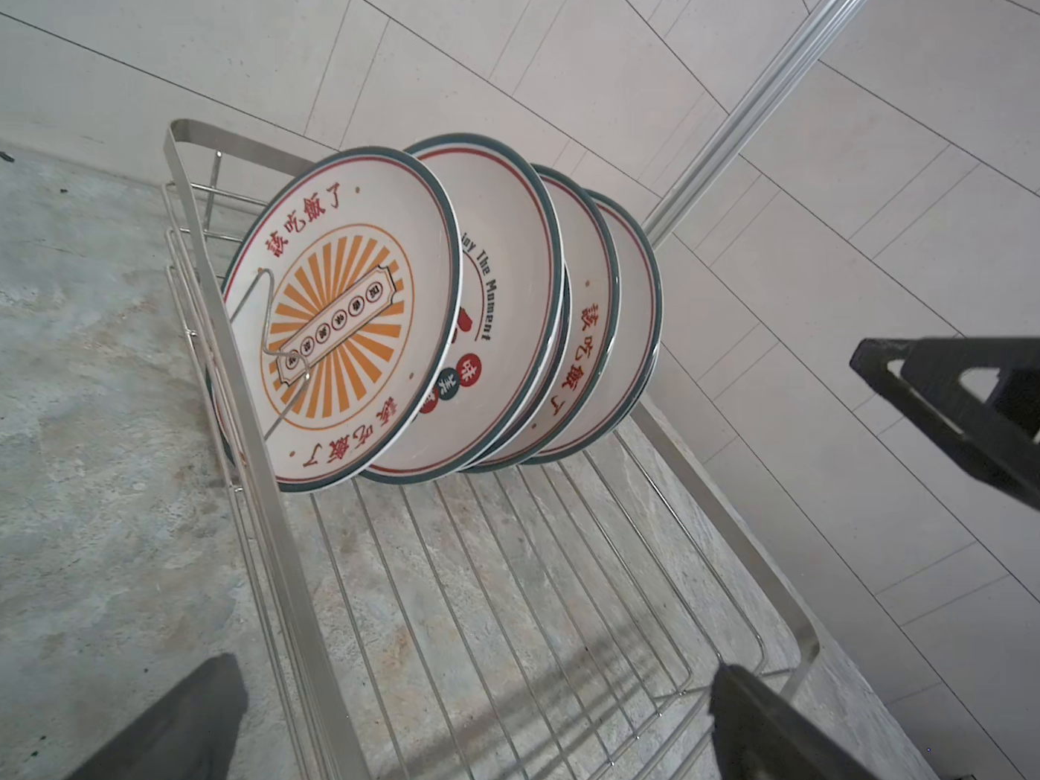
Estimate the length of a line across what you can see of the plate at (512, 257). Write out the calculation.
True span ~ 17.0 cm
Opposite edges: (452, 471), (495, 141)
Span in pixels = sqrt((495 - 452)**2 + (471 - 141)**2) = 333 px
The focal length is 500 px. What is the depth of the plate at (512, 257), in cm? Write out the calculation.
Depth = focal length * true span / span in pixels = 500 * 17.0 / 333 = 25.5 cm
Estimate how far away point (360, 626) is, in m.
0.28
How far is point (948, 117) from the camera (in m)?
0.58
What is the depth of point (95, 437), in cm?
26.3
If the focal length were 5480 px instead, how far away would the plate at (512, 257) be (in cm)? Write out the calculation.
Depth = focal length * true span / span in pixels = 5480 * 17.0 / 333 = 279.8 cm
